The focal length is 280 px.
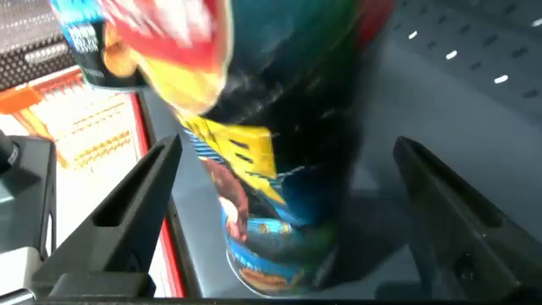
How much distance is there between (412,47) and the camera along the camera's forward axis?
1.019 ft

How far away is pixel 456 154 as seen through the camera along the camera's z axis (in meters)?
0.242

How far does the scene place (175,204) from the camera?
0.712ft

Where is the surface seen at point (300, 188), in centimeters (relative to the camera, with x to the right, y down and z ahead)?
(0.9, 1.1, 8.3)

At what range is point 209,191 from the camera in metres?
0.225

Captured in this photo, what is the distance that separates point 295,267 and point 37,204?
405mm

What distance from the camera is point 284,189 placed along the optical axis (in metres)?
0.083

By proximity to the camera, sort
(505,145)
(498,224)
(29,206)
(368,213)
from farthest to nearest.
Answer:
(29,206) > (505,145) > (368,213) > (498,224)

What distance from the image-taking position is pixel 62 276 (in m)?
0.061

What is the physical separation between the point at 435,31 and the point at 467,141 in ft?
0.390

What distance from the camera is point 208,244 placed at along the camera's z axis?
19.4 cm

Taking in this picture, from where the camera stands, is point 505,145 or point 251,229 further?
point 505,145

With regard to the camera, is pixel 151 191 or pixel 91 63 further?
pixel 91 63

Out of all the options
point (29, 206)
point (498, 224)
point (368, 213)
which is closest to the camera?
point (498, 224)

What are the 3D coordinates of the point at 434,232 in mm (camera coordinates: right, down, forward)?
(56, 27, 93)

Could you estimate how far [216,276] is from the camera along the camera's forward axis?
180 millimetres

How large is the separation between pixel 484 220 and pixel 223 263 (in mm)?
150

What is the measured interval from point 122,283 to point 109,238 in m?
0.016

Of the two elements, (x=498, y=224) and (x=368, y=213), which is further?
(x=368, y=213)

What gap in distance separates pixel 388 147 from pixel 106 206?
232 millimetres

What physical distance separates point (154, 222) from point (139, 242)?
0.039ft

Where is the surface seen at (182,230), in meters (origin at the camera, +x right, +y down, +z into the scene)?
(-0.064, 0.058, 0.204)

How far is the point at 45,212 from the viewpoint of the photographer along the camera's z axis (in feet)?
1.200
